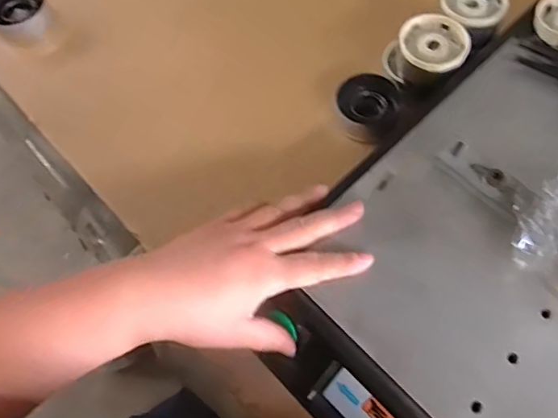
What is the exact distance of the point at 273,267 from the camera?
1.171 feet

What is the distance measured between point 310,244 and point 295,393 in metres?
0.134

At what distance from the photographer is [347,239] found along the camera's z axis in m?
0.383

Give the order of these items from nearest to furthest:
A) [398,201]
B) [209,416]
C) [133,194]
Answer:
[398,201], [209,416], [133,194]

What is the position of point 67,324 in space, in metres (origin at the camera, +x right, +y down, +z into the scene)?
(-0.131, 0.072, 0.322)

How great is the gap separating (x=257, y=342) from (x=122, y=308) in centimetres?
10.1

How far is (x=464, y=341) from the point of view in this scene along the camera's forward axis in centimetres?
35.7

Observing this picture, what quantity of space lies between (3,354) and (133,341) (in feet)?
0.234

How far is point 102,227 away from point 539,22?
490 millimetres

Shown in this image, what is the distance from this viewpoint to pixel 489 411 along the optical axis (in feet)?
1.094

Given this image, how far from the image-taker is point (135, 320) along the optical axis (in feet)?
1.092

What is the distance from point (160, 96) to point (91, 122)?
0.300ft

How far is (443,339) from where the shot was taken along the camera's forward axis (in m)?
0.359

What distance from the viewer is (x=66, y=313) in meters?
0.322

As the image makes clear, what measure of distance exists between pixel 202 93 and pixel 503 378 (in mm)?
494

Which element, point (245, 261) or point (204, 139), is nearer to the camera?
point (245, 261)

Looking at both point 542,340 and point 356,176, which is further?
point 356,176

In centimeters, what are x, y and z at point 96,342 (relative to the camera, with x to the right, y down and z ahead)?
(-11.5, 8.5, 32.8)

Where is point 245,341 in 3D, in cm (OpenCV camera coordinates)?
(-2.3, 9.7, 36.4)

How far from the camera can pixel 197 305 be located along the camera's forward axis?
1.118 ft

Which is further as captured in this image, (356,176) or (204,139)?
(204,139)

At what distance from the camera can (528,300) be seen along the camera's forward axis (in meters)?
0.362

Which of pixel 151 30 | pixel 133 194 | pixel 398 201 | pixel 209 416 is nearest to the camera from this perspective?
pixel 398 201
